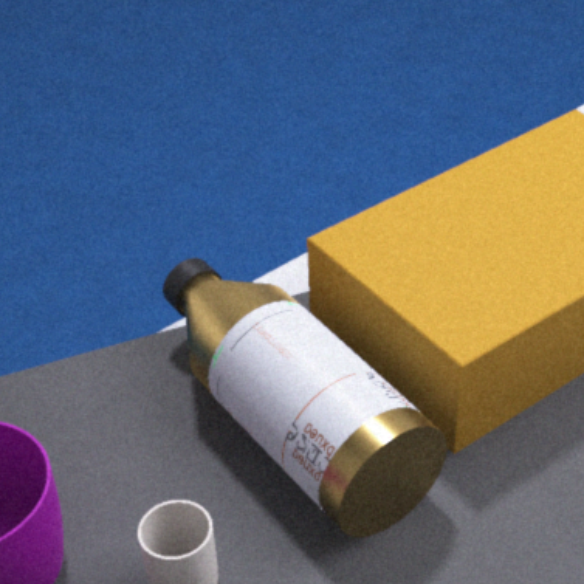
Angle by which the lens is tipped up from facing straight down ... 49 deg
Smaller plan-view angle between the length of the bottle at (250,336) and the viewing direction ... 34 deg
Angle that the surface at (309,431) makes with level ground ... 47 deg
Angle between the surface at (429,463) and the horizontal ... 90 deg
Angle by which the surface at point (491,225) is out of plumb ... 90 deg
